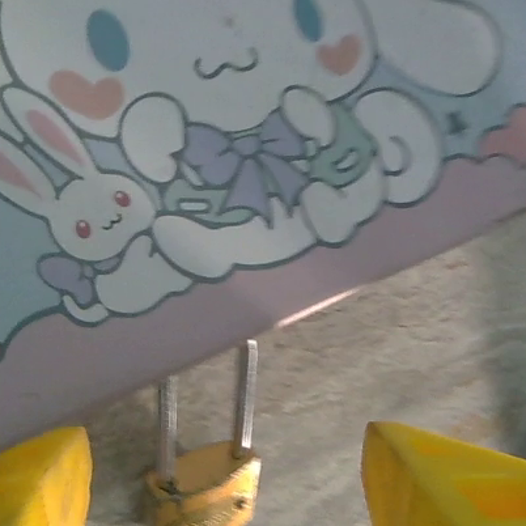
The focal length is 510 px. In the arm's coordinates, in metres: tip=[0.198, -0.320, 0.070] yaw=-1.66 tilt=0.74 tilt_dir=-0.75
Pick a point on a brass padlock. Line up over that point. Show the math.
Brass padlock: pixel (200, 491)
Going straight down, the gripper lands at: (121, 403)
Error right in the image ~ 0.014 m
Error up in the image ~ -0.020 m
Image right, in the arm's axes = (cos(yaw), sin(yaw)) = (cos(-1.66), sin(-1.66)) = (-0.089, -0.996)
Image up, in the arm's axes = (-sin(yaw), cos(yaw)) = (0.996, -0.089)
Move = error right * image right + error up * image up = 0.014 * (-0.089, -0.996) + (-0.020) * (0.996, -0.089) = (-0.021, -0.012) m
Target = tip + move = (0.198, -0.320) + (-0.021, -0.012) = (0.177, -0.332) m
Length of the move = sqrt((-0.021)**2 + (-0.012)**2) = 0.024 m
Lined up to begin with (within 0.02 m)? 0.024 >= 0.02, so no
